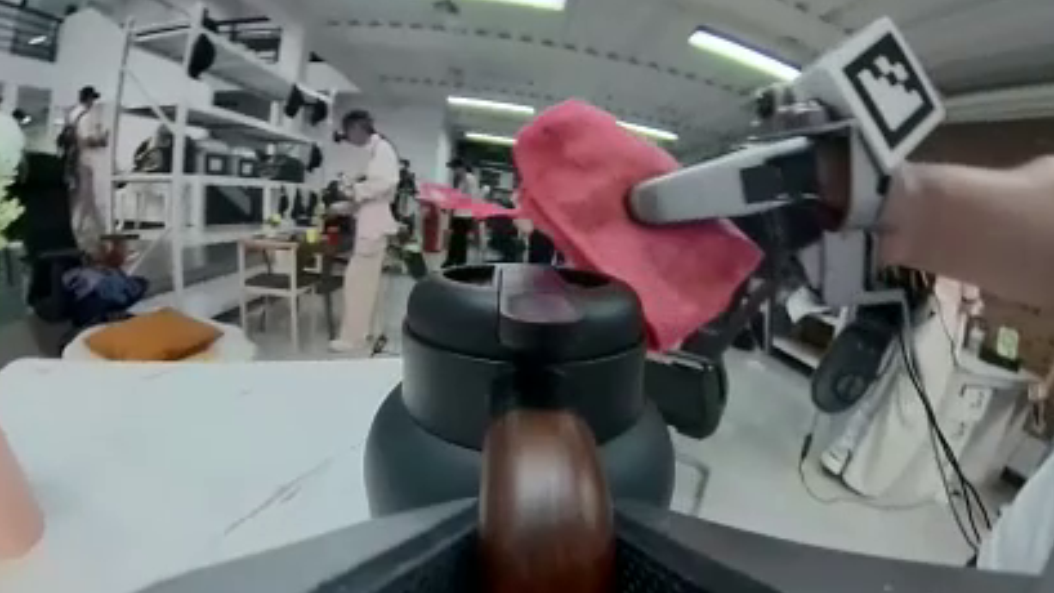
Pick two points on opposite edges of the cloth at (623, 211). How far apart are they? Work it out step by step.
Actual size ≈ 15.4 cm
Edges: (533, 118), (720, 311)
Apparent size = √((720 - 533)² + (311 - 118)²) = 269 px
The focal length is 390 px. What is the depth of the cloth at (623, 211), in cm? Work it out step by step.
Distance from the camera = focal length × actual size / apparent size = 390 × 15.4 / 269 = 22.3 cm
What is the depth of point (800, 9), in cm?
213.8
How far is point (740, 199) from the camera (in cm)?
19.1
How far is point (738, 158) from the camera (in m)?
0.186
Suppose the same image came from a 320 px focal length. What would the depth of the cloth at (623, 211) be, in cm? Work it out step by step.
Distance from the camera = focal length × actual size / apparent size = 320 × 15.4 / 269 = 18.3 cm
